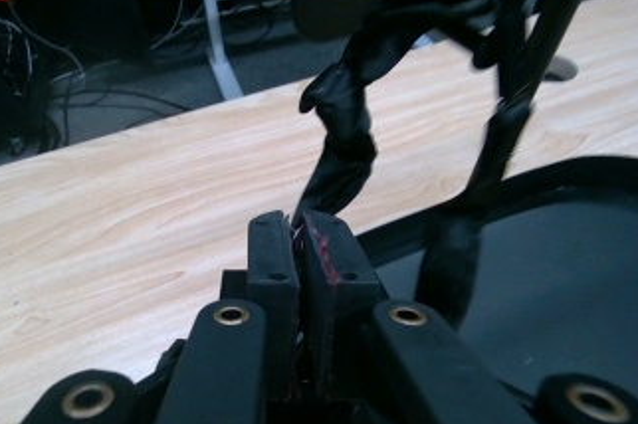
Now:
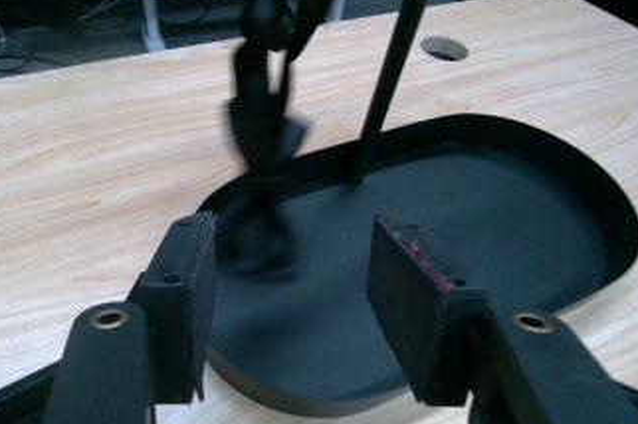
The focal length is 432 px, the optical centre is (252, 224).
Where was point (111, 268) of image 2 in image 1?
hidden
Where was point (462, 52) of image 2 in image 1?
[571, 69]
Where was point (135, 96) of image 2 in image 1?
[213, 151]
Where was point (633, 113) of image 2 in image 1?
out of view
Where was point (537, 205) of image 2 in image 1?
out of view
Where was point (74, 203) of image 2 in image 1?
[159, 274]
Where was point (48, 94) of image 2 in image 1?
[129, 155]
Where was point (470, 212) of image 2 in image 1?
[600, 274]
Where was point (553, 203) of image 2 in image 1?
out of view
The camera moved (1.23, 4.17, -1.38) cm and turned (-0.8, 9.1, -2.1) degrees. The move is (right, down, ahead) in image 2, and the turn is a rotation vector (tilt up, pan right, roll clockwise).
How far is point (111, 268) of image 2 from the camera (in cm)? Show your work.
Same point in image 1: hidden, so can't triangulate
Estimated depth ≈ 26.2 cm
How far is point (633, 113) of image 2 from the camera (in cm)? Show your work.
Same point in image 1: out of view, so can't triangulate
Estimated depth ≈ 39.0 cm
